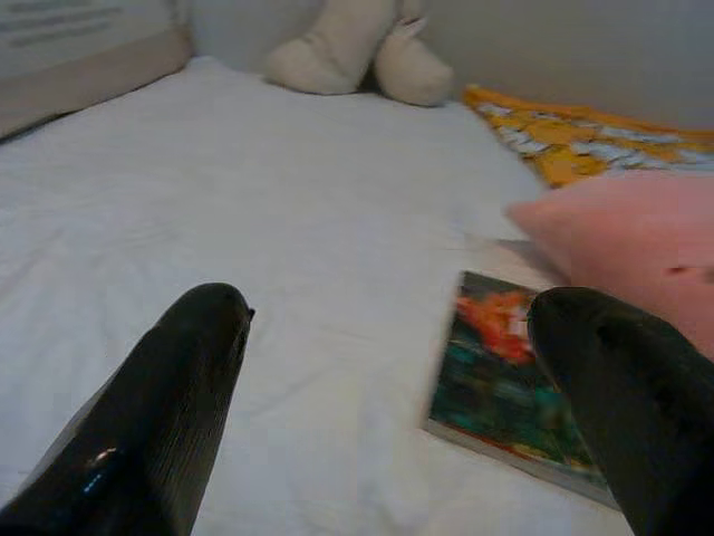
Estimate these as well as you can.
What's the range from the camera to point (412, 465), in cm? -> 29.1 cm from the camera.
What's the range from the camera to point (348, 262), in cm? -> 47.9 cm from the camera.
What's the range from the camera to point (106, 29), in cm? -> 85.1 cm from the camera.
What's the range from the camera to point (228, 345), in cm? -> 8.6 cm from the camera.
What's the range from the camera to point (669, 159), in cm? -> 100.1 cm from the camera.
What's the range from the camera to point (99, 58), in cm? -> 82.2 cm from the camera.
